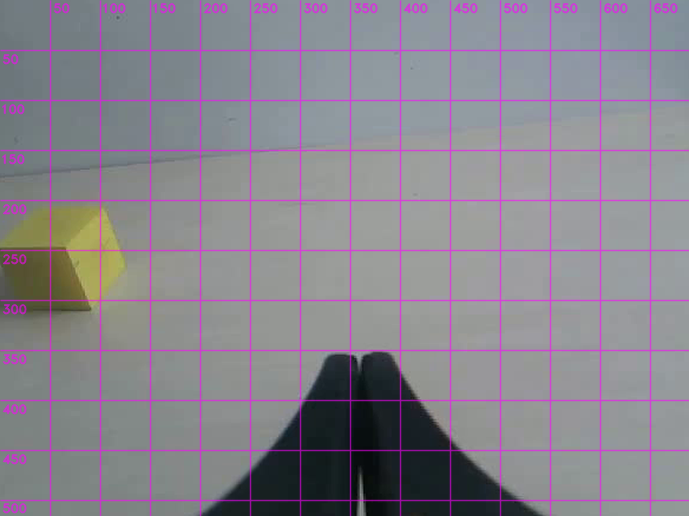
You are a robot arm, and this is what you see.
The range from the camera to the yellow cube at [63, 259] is 0.43 m.
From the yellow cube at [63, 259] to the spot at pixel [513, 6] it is 0.50 m.
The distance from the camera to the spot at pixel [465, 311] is 0.42 m.
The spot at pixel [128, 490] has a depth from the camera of 0.33 m.
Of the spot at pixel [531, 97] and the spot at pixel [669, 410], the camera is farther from the spot at pixel [531, 97].
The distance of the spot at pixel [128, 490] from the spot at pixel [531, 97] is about 0.57 m.
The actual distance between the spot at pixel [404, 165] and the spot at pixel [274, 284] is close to 0.23 m.
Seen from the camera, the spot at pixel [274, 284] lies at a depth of 0.46 m.
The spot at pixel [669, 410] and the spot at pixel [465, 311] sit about 0.14 m from each other.
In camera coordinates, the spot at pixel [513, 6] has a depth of 0.61 m.
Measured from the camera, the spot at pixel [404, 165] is 0.62 m away.
